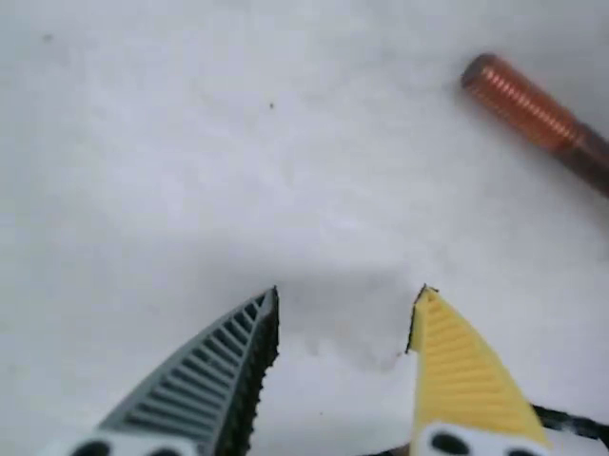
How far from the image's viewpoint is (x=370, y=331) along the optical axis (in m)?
0.168

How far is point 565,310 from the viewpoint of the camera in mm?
164

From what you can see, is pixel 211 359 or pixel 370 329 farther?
pixel 370 329

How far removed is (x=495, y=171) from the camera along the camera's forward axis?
0.452 ft

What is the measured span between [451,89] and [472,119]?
0.012 m

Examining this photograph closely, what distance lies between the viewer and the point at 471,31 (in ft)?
0.390

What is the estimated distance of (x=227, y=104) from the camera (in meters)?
0.128

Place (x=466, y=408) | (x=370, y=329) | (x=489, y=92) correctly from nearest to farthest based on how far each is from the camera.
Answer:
(x=466, y=408)
(x=489, y=92)
(x=370, y=329)

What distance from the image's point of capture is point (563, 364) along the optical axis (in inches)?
6.95

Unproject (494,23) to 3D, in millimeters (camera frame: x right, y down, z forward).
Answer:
(51, -56, 117)

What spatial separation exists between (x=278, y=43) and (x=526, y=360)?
0.153 m

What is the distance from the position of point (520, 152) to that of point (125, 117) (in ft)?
0.400

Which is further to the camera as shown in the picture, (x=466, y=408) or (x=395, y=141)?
(x=395, y=141)

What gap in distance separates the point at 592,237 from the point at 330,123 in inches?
3.93

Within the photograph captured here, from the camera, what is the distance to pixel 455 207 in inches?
5.65

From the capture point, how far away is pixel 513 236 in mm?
148

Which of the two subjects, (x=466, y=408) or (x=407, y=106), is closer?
(x=466, y=408)

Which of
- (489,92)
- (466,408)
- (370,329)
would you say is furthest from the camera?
(370,329)

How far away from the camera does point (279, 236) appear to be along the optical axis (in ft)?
0.481

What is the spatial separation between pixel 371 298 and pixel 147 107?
100 mm

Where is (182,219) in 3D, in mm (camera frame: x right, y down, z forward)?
(-42, -3, 144)

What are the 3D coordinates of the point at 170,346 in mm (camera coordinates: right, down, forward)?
(-53, 46, 170)

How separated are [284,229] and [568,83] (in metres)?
0.095
